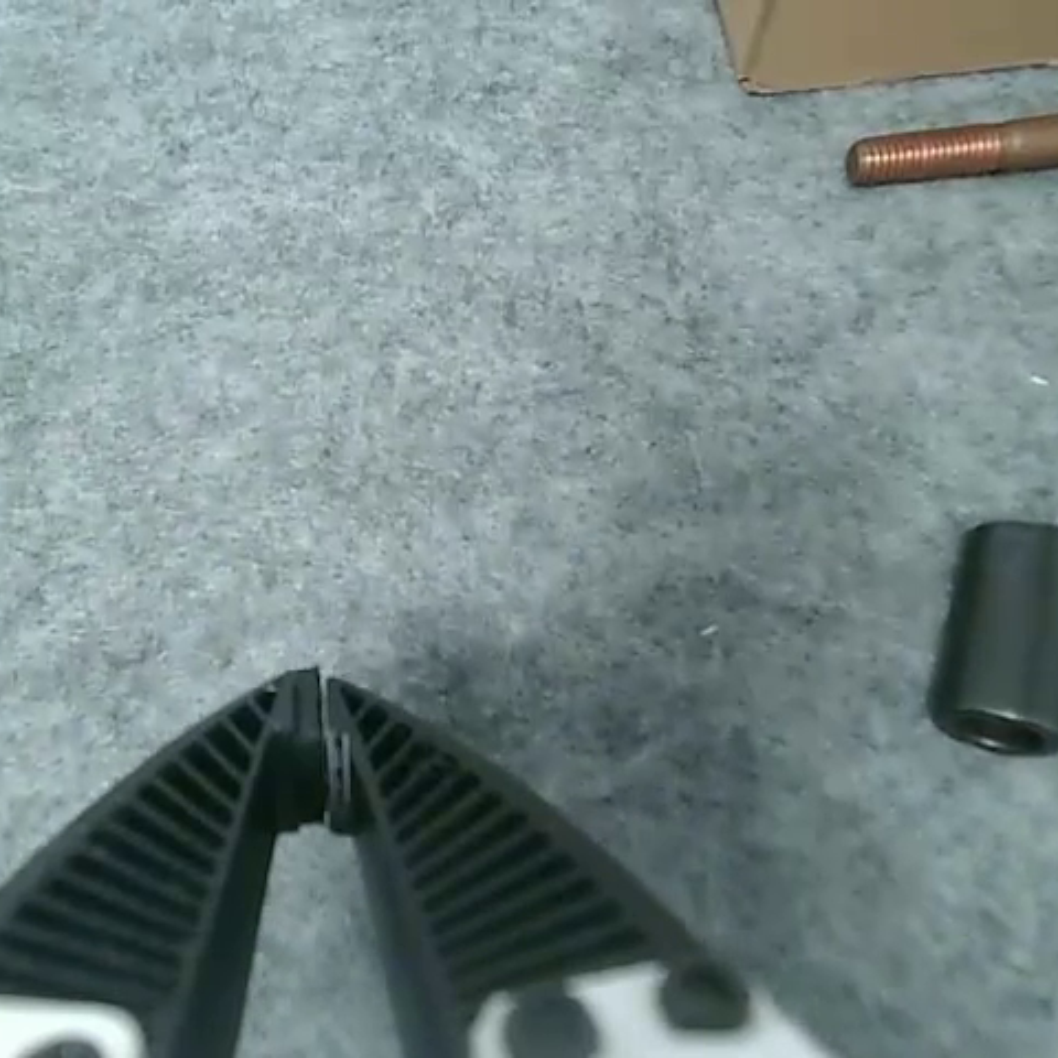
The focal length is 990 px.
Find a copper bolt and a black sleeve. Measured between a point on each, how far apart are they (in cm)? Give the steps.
Copper bolt: at (970, 150), depth ≈ 19.9 cm
Black sleeve: at (1008, 640), depth ≈ 15.2 cm
Gap across the image ≈ 9.5 cm
Depth gap = 19.9 - 15.2 = 4.7 cm
Total distance = sqrt(gap across the image^2 + depth gap^2) = sqrt(9.5^2 + 4.7^2) = 10.6 cm
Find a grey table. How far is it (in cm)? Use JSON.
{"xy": [124, 331], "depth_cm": 20.3}
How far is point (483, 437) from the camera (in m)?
0.188
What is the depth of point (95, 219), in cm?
21.5
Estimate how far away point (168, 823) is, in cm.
9.9
